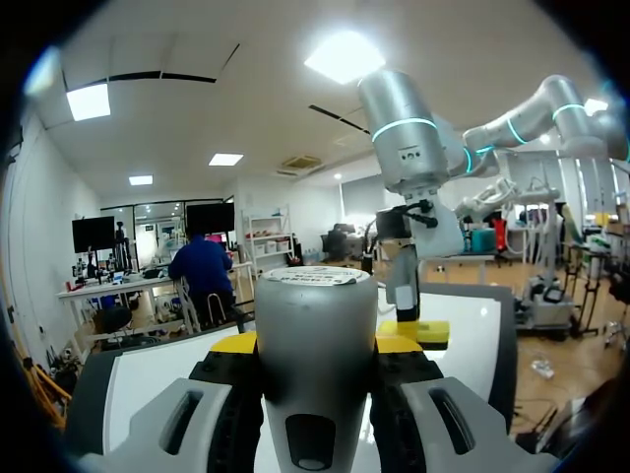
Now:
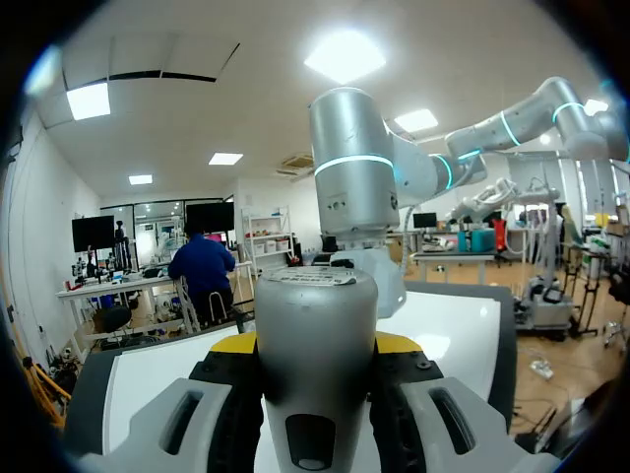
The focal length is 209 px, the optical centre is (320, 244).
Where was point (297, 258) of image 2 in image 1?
[298, 259]
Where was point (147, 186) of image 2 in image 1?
[147, 187]
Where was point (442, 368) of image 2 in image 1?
[442, 368]
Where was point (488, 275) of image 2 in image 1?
[489, 275]
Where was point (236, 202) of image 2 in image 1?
[236, 203]
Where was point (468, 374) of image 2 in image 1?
[468, 375]
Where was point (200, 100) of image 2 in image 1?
[200, 100]
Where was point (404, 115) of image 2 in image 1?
hidden
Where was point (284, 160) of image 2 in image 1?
[285, 160]
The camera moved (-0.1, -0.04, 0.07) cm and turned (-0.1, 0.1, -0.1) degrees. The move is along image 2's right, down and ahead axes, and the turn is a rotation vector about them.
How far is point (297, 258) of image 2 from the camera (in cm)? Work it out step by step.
Same point in image 1: (298, 259)
Lens distortion: small
With the camera's turn undone = (298, 259) rotated by (0.1, -0.1, 0.1) degrees = (298, 259)
Shift in x = 298 - 297 = 1 px, too small to triangulate
Depth: about 544.2 cm
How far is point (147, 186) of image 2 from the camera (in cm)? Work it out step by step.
Same point in image 1: (147, 187)
Lens distortion: too large to triangulate
Depth: about 375.5 cm
